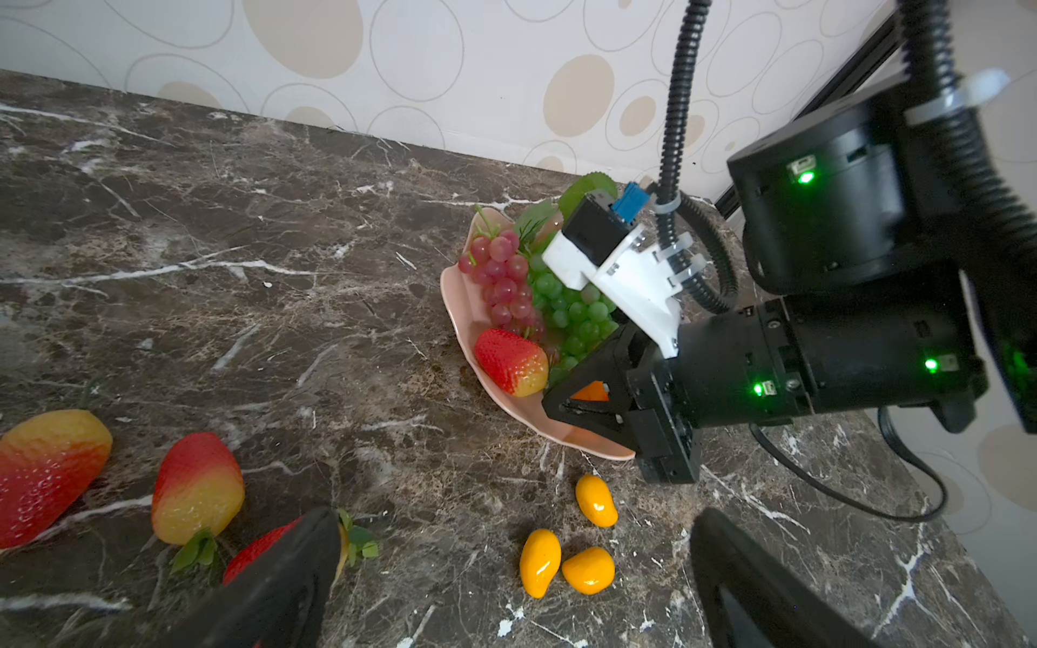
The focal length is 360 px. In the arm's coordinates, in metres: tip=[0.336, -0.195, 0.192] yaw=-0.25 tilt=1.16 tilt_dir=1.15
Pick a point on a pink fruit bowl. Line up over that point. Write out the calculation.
Pink fruit bowl: at (462, 293)
Going straight down, the gripper lands at: (407, 590)
Error right in the image ≈ 0.007 m
Error up in the image ≈ 0.192 m
Image right, in the arm's axes = (cos(yaw), sin(yaw)) = (cos(-0.25), sin(-0.25)) = (0.969, -0.247)
Image up, in the arm's axes = (-sin(yaw), cos(yaw)) = (0.247, 0.969)
Move = error right * image right + error up * image up = 0.007 * (0.969, -0.247) + 0.192 * (0.247, 0.969) = (0.054, 0.184) m
New position = tip + move = (0.336, -0.195) + (0.054, 0.184) = (0.390, -0.011) m
Length of the move = sqrt(0.054^2 + 0.184^2) = 0.192 m
Lined up before the move (within 0.02 m)? 0.192 >= 0.02, so no
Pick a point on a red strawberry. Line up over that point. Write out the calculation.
Red strawberry: at (509, 356)
Going straight down, the gripper lands at: (407, 590)
Error right in the image ≈ 0.040 m
Error up in the image ≈ 0.126 m
Image right, in the arm's axes = (cos(yaw), sin(yaw)) = (cos(-0.25), sin(-0.25)) = (0.969, -0.247)
Image up, in the arm's axes = (-sin(yaw), cos(yaw)) = (0.247, 0.969)
Move = error right * image right + error up * image up = 0.040 * (0.969, -0.247) + 0.126 * (0.247, 0.969) = (0.070, 0.112) m
New position = tip + move = (0.336, -0.195) + (0.070, 0.112) = (0.406, -0.083) m
Length of the move = sqrt(0.070^2 + 0.112^2) = 0.132 m
Lined up before the move (within 0.02 m)? 0.132 >= 0.02, so no
